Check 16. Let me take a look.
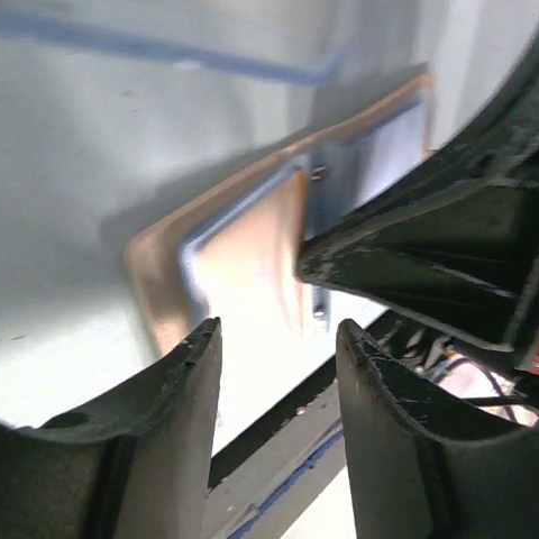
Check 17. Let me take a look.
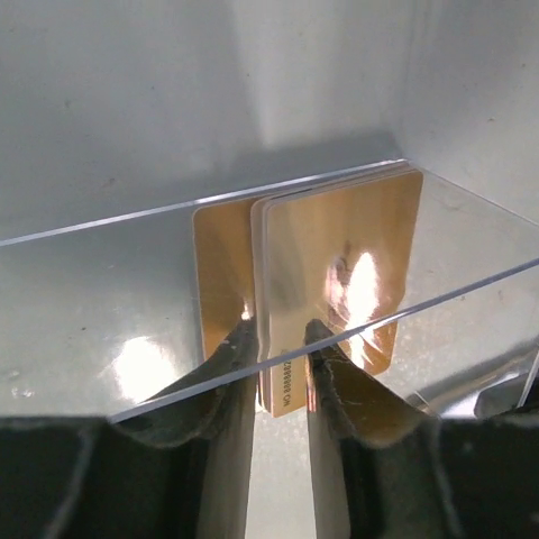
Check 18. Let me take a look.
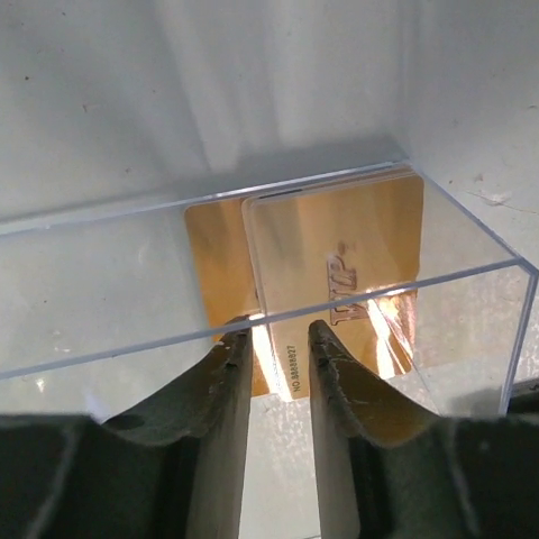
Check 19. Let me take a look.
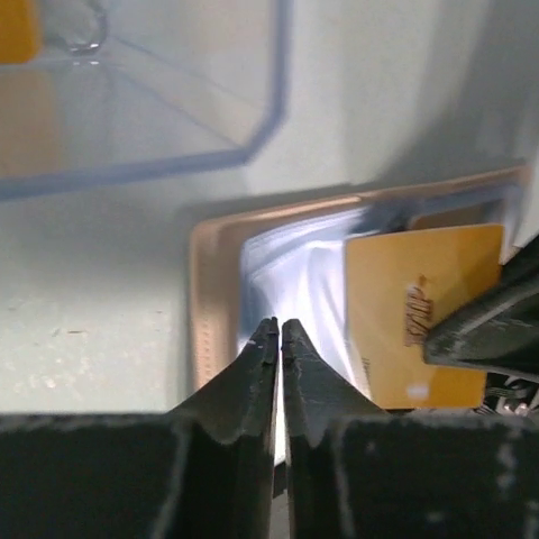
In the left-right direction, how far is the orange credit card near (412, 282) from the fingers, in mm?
48 right
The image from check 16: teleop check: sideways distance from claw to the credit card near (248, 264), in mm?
11 left
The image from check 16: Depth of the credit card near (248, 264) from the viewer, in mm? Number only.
173
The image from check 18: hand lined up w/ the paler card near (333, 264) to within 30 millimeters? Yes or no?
Yes
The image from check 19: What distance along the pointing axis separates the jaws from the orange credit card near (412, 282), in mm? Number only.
26
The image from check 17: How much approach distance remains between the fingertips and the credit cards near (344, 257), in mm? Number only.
20
